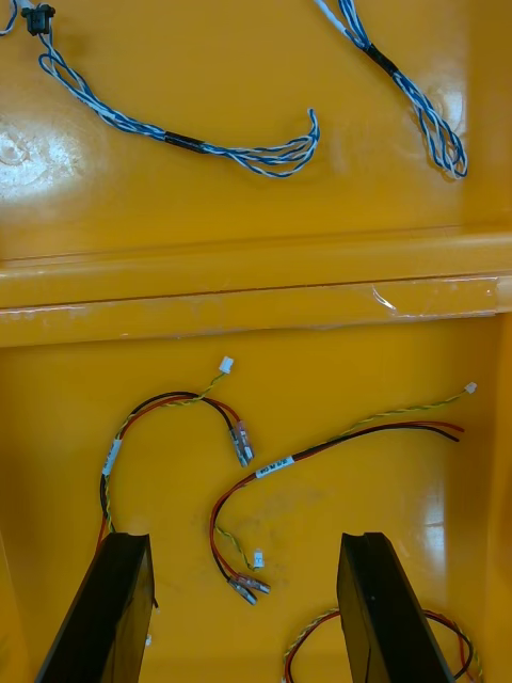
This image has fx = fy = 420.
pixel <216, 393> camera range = 23.6 centimeters
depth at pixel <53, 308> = 16.4 centimeters
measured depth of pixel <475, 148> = 20.8 centimeters
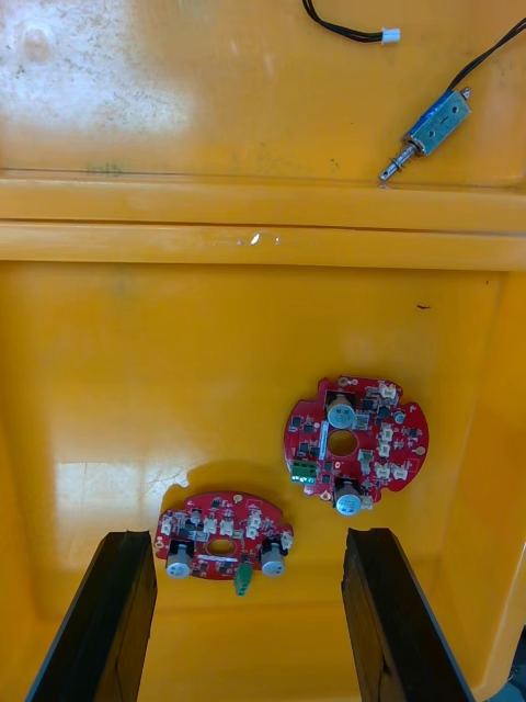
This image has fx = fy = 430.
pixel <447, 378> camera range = 27.6 centimeters
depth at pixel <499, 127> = 22.8 centimeters
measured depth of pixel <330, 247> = 17.8 centimeters
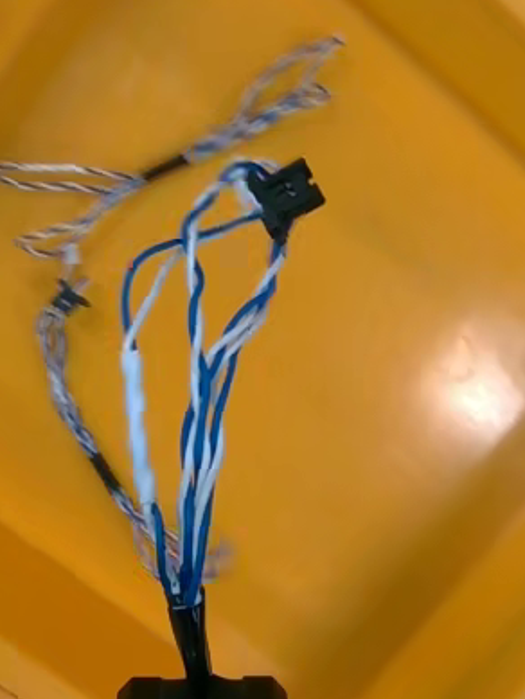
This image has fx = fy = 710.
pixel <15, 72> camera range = 27.5 centimeters
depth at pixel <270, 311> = 30.6 centimeters
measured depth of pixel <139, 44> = 28.1 centimeters
